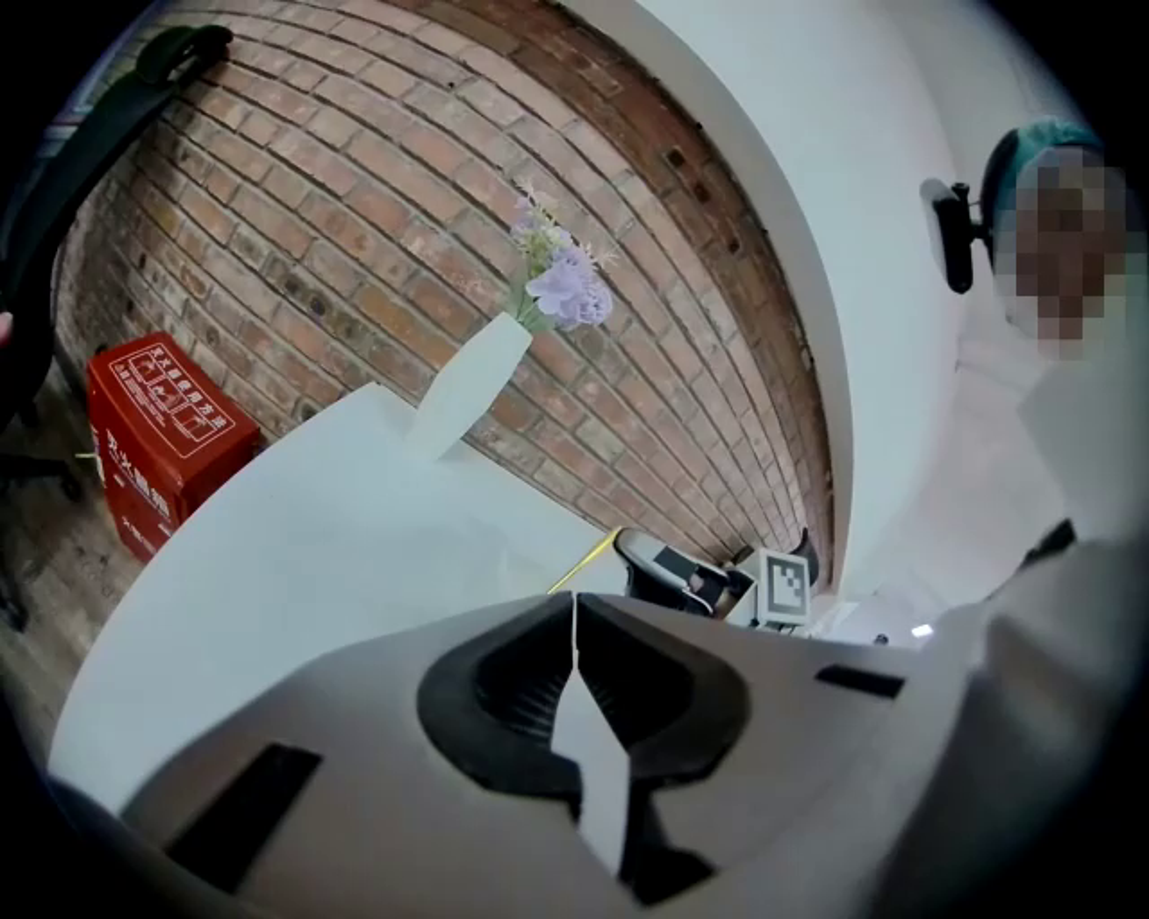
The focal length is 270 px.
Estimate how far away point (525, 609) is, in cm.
8.8
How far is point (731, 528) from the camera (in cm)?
84.1
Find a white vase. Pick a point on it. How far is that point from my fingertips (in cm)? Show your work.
Where the fingertips would meet: pixel (592, 584), depth ≈ 11.0 cm
White vase: pixel (473, 377), depth ≈ 31.0 cm
Ahead = object depth − fingertip depth = 31.0 − 11.0 = 20.0 cm
Right of the fingertips ≈ -13.0 cm
Down from the fingertips ≈ -15.3 cm
Straight-line distance = √(ahead² + right² + down²) = √(20.0² + (-13.0)² + (-15.3)²) = 28.3 cm
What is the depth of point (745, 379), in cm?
56.5
